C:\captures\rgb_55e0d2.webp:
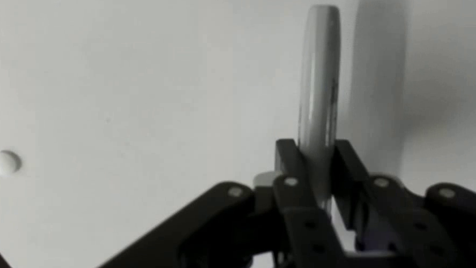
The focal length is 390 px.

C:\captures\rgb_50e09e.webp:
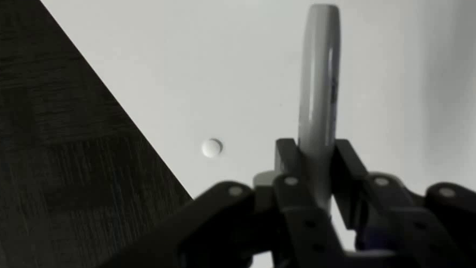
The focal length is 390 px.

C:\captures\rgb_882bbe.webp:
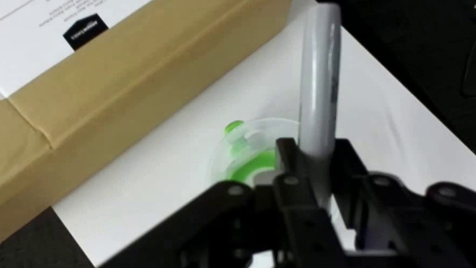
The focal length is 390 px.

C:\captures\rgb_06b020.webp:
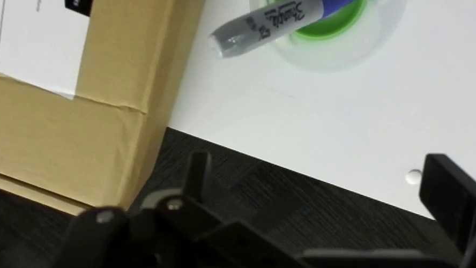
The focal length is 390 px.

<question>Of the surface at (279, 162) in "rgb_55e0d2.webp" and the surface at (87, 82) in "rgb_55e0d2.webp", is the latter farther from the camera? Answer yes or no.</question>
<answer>yes</answer>
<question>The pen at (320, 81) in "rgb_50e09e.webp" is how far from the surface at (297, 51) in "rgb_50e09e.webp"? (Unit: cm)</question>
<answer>11.2</answer>
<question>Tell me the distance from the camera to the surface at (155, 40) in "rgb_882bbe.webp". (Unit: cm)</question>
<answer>26.5</answer>
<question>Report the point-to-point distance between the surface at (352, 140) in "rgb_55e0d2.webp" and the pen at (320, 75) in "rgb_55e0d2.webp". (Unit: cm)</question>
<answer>5.7</answer>
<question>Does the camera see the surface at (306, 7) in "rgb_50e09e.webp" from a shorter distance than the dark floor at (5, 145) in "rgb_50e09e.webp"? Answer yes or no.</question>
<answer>yes</answer>
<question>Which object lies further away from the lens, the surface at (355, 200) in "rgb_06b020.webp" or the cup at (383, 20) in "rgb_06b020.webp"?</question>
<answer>surface at (355, 200) in "rgb_06b020.webp"</answer>
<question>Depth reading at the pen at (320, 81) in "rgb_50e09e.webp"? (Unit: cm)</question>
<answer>15.1</answer>
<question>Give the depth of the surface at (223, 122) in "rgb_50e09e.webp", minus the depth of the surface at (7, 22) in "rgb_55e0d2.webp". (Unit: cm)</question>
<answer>9.7</answer>
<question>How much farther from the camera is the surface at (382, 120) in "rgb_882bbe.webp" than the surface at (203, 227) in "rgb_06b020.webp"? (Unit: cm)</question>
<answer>23.9</answer>
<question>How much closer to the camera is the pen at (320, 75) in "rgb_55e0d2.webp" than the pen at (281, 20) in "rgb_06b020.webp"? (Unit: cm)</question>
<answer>7.9</answer>
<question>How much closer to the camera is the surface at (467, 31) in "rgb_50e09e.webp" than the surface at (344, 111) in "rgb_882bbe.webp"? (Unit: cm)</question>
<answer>9.0</answer>
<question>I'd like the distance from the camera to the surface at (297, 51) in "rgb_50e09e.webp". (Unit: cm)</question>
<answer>25.7</answer>
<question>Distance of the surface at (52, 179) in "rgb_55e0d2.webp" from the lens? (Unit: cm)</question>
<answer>19.9</answer>
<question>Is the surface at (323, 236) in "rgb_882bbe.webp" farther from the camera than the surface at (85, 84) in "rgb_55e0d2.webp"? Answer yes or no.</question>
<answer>no</answer>
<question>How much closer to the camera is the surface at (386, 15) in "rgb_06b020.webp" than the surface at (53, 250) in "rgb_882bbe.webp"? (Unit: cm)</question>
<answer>65.1</answer>
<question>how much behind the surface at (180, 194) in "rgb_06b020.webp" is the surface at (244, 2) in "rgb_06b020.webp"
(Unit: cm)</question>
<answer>18.1</answer>
